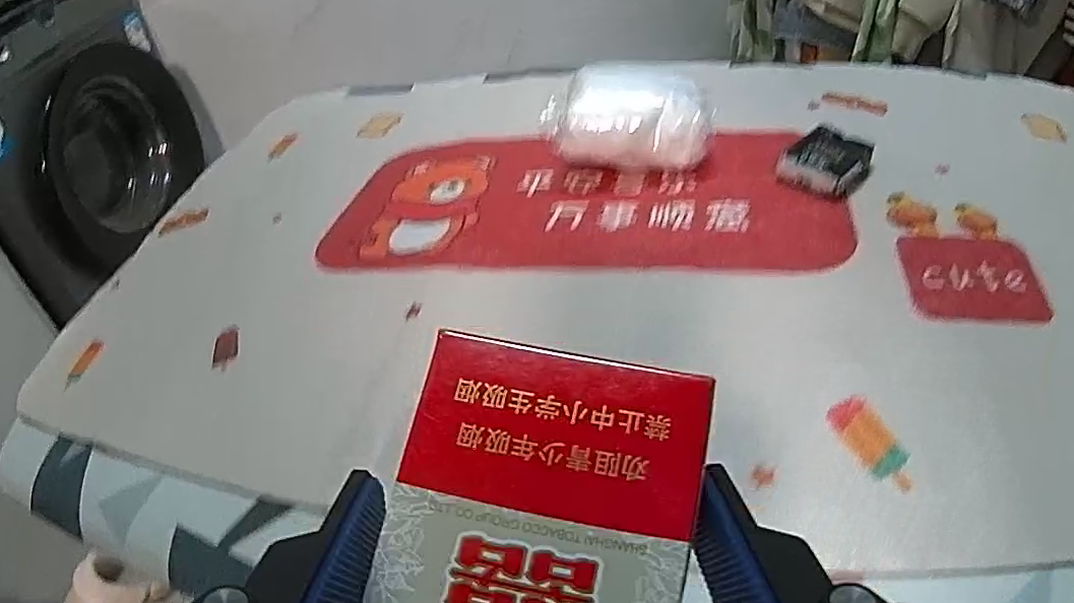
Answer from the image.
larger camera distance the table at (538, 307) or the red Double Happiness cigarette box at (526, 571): table
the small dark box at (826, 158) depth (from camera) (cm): 38.0
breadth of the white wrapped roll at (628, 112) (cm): 10.8
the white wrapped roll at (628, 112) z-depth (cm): 40.5
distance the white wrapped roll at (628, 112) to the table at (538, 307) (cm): 15.6
